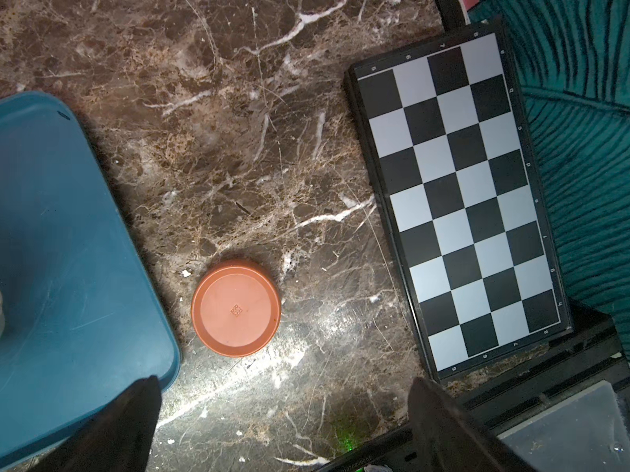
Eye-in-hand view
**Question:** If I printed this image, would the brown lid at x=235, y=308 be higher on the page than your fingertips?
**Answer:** yes

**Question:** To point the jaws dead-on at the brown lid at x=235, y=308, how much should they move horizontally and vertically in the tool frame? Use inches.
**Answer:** left: 1.7 in / down: 2.7 in

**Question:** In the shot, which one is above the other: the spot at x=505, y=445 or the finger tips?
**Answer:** the finger tips

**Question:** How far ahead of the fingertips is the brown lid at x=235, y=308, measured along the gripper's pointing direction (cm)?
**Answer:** 12.6 cm

